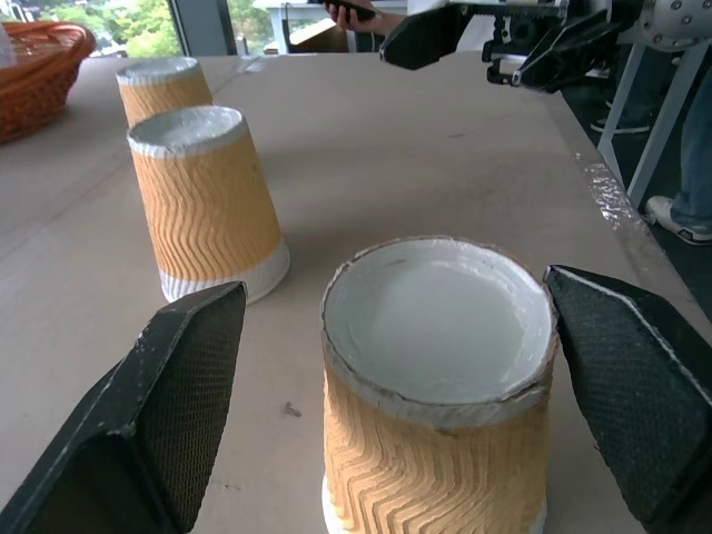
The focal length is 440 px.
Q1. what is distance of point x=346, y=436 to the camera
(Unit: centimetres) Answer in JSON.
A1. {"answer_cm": 10.3}

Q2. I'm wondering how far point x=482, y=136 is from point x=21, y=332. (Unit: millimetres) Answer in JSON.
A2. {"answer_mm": 350}

